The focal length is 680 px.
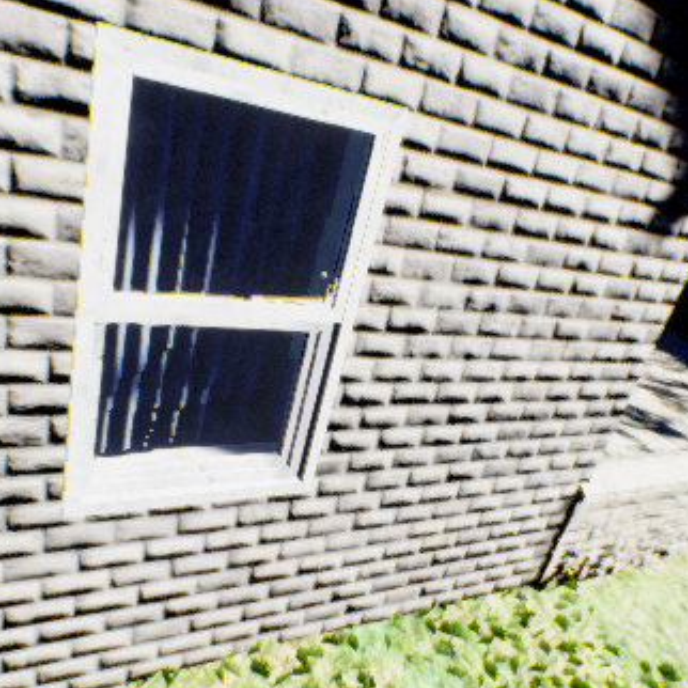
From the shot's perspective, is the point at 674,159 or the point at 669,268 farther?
the point at 669,268

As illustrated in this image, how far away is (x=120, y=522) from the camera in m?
2.59

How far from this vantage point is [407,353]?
9.77 ft

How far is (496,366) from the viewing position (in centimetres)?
331

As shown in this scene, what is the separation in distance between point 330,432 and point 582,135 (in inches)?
64.1

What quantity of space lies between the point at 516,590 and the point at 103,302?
335cm

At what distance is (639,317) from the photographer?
12.2 feet

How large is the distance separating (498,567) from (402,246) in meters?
2.35

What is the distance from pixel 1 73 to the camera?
1.88m

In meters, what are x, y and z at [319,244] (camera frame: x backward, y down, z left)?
(-2.90, -0.39, 0.10)

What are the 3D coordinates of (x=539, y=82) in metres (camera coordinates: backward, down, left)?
(-2.75, -0.97, -0.75)

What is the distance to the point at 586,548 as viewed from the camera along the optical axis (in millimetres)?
4459

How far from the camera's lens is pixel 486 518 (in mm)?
3804

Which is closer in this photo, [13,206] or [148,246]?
[13,206]

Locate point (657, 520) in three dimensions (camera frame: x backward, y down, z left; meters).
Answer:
(-4.81, 1.30, -2.29)

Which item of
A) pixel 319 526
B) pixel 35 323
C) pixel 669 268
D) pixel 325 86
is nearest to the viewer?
pixel 35 323

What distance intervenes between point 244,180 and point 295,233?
29cm

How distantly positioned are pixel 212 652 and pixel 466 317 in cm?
199

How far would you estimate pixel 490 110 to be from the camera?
2.69 m

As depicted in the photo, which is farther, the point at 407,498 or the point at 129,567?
the point at 407,498

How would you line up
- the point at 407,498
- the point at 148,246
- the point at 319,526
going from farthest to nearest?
the point at 407,498 → the point at 319,526 → the point at 148,246

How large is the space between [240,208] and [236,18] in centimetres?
72

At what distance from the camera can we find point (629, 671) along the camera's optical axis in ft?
12.4
